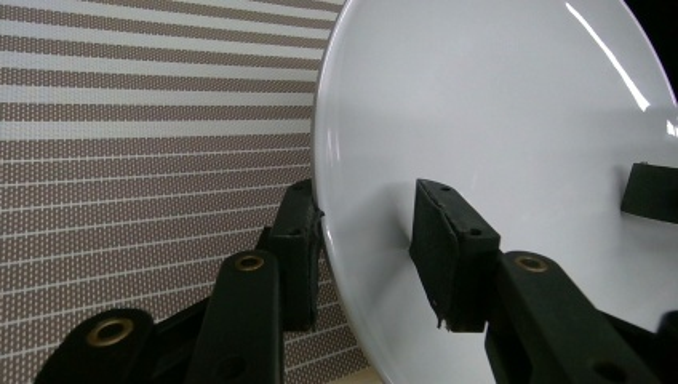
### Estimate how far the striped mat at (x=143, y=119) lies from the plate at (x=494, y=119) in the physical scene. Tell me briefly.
Approximately 188 millimeters.

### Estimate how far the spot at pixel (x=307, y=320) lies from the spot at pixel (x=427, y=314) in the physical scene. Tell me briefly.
Approximately 39 millimeters.

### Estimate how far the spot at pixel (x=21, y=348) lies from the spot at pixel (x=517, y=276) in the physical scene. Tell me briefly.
Approximately 190 millimeters.

